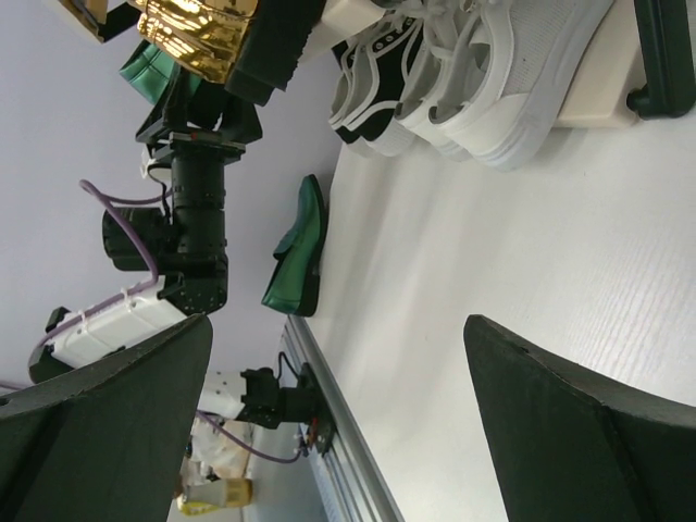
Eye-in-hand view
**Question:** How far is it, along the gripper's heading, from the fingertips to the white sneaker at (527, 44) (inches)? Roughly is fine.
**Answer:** 9 inches

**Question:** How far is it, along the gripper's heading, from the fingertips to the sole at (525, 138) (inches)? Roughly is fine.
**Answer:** 8 inches

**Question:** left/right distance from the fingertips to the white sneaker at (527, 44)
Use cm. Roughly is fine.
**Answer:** 14 centimetres right

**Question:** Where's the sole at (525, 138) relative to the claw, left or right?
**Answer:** Right

